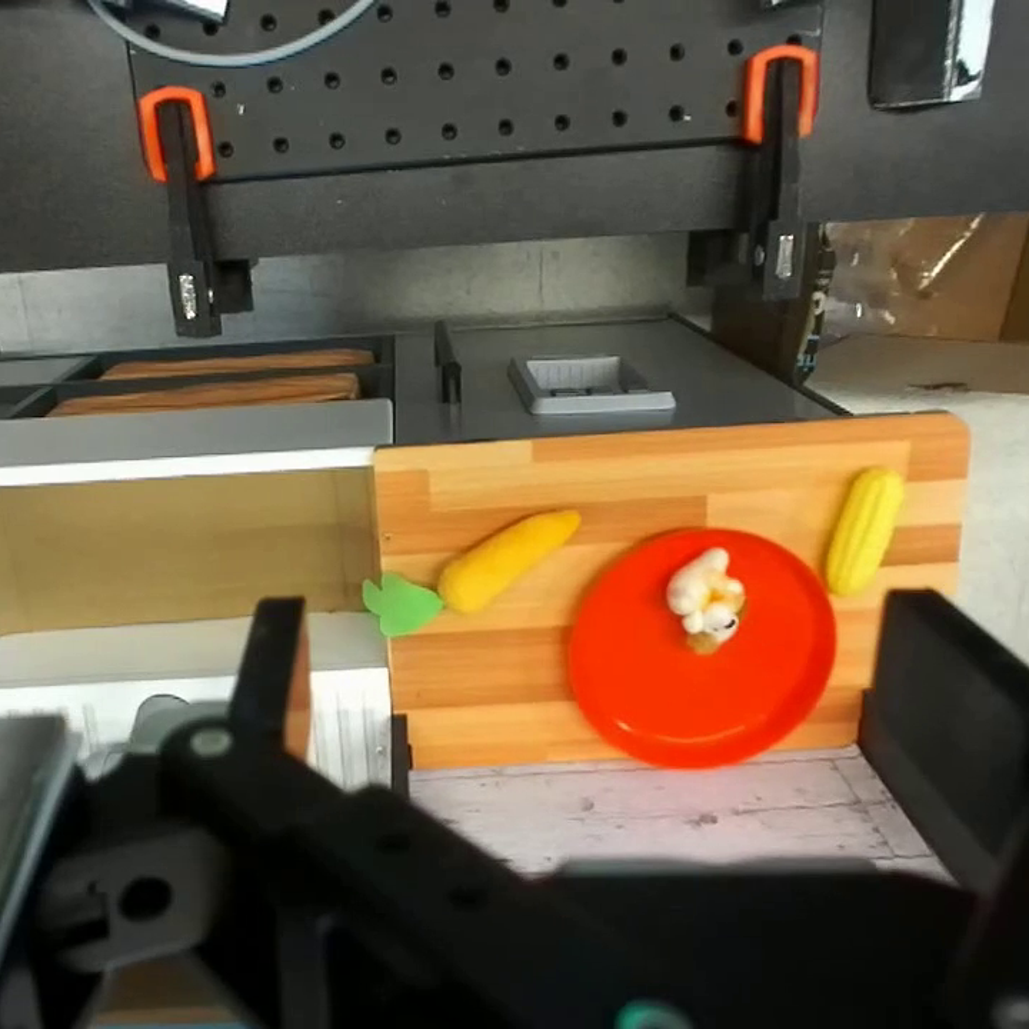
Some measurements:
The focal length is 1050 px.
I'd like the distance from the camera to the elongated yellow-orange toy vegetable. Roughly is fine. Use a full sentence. The distance between the lens and the elongated yellow-orange toy vegetable is 71 cm.
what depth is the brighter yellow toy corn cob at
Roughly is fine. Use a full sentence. The brighter yellow toy corn cob appears at a camera distance of 68 cm.
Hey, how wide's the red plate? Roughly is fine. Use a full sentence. The red plate has a width of 18 cm.
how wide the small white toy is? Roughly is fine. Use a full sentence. Width-wise, the small white toy comes in at 5 cm.
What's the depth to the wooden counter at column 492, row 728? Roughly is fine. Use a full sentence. The depth of the wooden counter is 77 cm.
